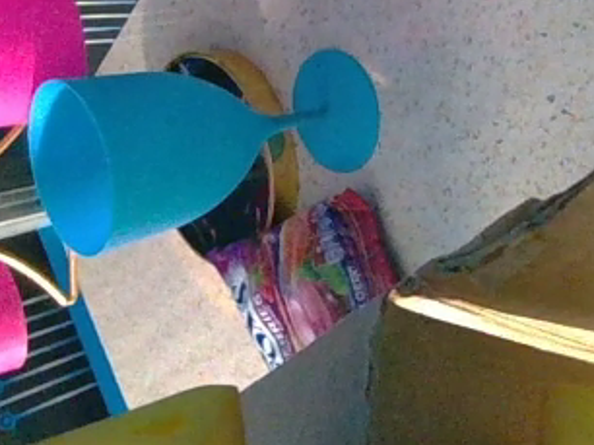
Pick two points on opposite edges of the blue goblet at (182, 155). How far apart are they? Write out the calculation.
True size ≈ 18.3 cm
Endpoints: (33, 172), (377, 133)
Apparent size = √((377 - 33)² + (172 - 133)²) = 346 px
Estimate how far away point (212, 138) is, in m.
0.361
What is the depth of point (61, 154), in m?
0.360
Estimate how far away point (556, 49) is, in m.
0.346
